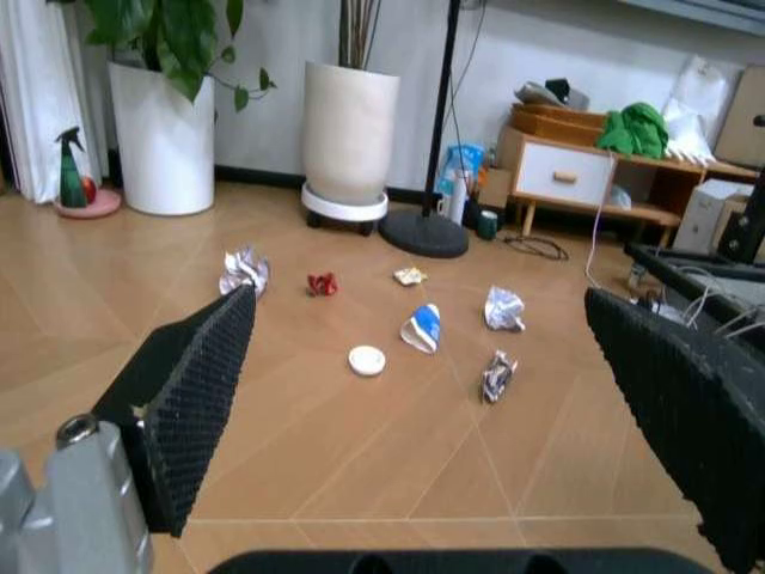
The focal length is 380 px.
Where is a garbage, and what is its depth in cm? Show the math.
Position in the image: (503, 307)
Opposite edges: (484, 308), (522, 308)
Apparent span = 522 - 484 = 38 px
True span: about 12.0 cm
Distance from the camera = focal length * true span / apparent span = 380 * 12.0 / 38 = 120.0 cm
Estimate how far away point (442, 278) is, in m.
1.48
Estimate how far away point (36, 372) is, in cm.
81.2
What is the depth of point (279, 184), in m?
2.06
